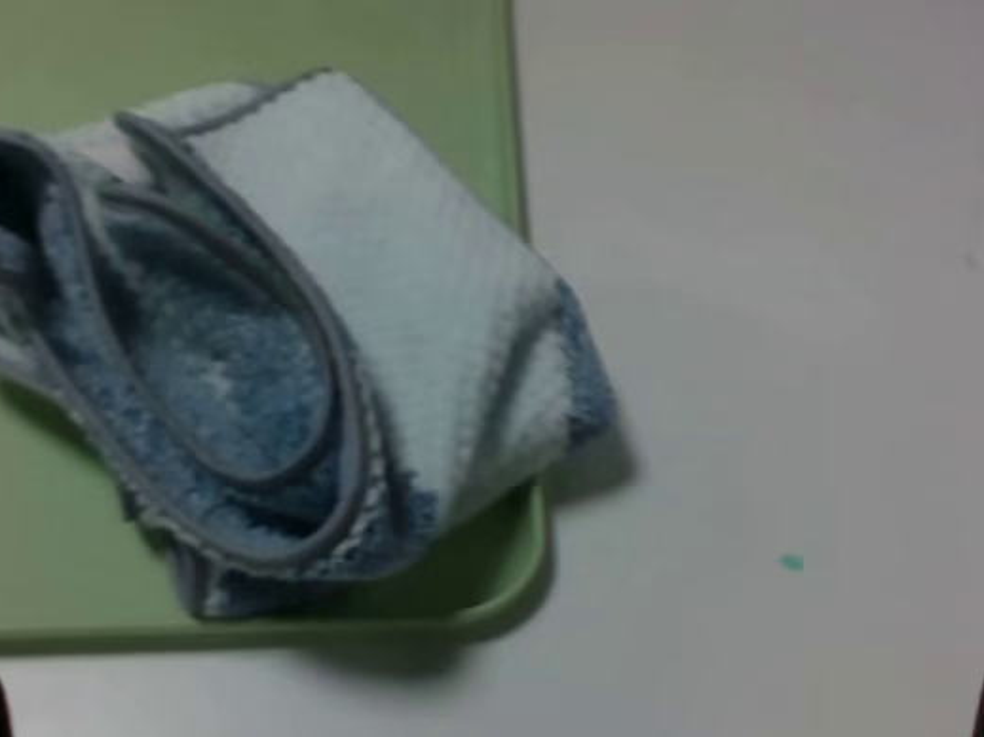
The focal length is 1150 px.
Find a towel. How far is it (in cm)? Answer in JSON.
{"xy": [314, 359], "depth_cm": 34.7}
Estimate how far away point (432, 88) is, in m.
0.537
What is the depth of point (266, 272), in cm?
35.3
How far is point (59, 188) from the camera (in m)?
0.355
